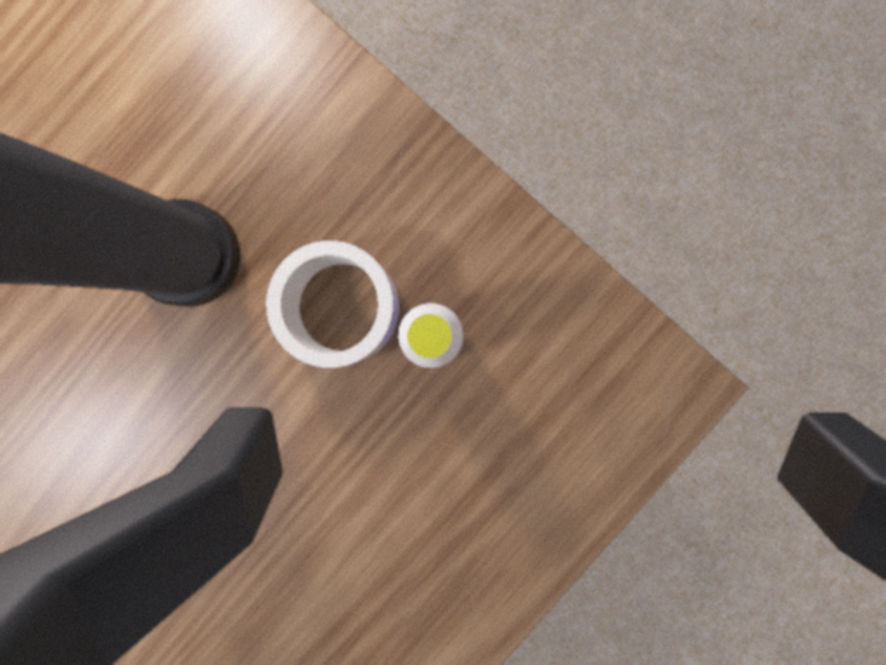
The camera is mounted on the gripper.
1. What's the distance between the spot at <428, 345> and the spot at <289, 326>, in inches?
5
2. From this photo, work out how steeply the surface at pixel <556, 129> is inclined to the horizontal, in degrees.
0
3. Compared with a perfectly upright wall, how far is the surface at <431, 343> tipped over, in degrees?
90
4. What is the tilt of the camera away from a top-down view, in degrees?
1
